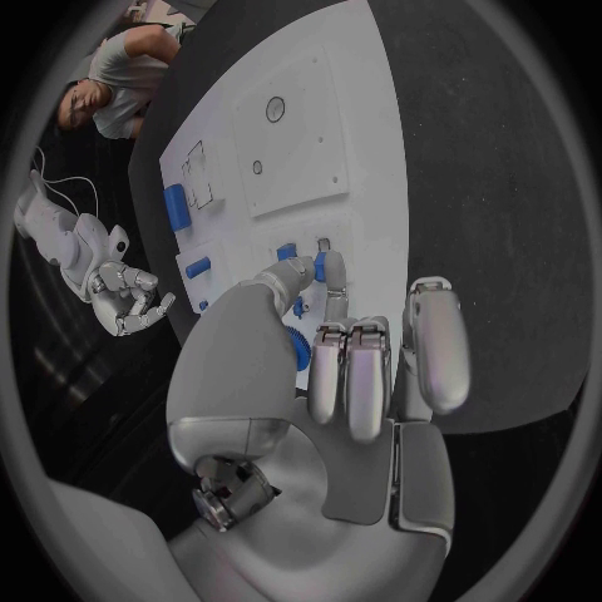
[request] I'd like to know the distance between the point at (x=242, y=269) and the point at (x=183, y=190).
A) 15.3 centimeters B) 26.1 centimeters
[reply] A
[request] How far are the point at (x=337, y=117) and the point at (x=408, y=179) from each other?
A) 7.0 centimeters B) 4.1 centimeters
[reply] A
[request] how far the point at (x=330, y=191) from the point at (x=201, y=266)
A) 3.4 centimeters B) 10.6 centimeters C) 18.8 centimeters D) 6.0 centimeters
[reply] C
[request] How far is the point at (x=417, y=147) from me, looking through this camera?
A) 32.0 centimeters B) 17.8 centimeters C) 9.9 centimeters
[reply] C
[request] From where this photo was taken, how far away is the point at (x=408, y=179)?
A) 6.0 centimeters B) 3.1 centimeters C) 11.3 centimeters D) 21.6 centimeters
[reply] C
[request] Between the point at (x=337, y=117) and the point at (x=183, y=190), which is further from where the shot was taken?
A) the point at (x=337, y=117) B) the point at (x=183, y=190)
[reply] B
